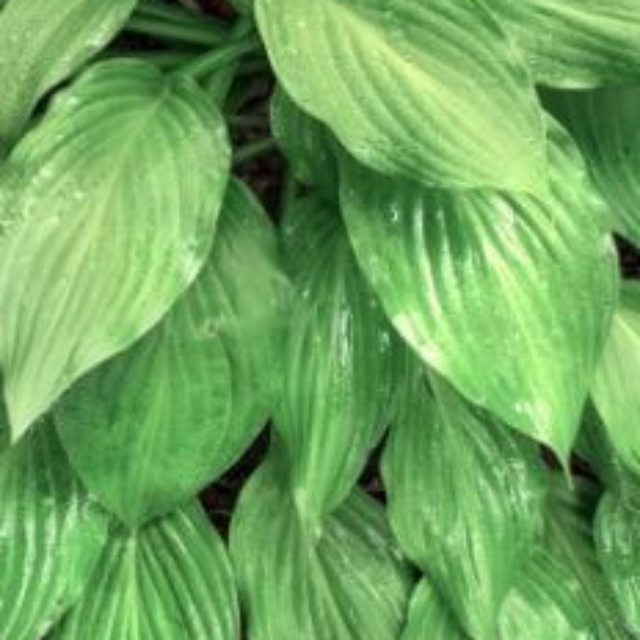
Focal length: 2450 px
The green hosta leaf at 100,224 is at a depth of 1.10 metres.
The camera sees point 536,597 at a depth of 1.21 metres.
The depth of point 404,293 is 1.11 metres.
Measured from the camera, point 26,622 is 1.20 metres away.
